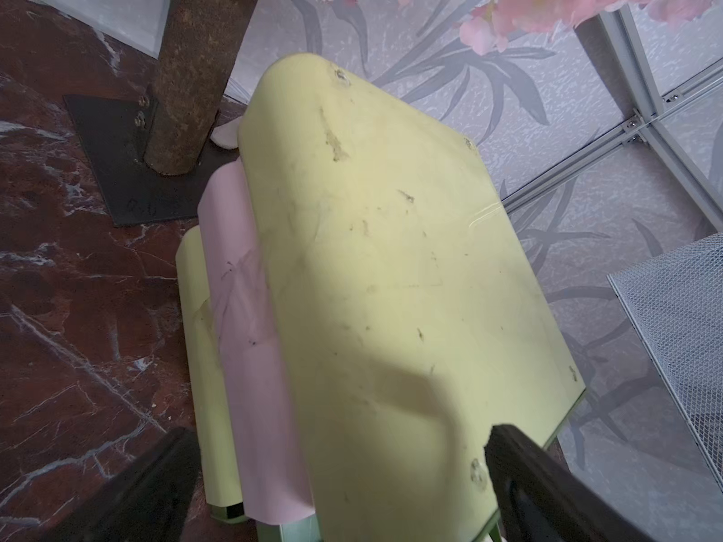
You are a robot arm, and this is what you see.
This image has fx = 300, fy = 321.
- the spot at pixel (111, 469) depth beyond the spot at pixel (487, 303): 3.8 centimetres
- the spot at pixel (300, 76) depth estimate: 13.4 centimetres
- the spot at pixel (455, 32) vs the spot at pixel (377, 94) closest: The spot at pixel (377, 94)
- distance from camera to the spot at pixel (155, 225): 28.7 centimetres
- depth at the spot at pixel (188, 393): 25.0 centimetres
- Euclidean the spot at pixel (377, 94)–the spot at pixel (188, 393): 25.9 centimetres
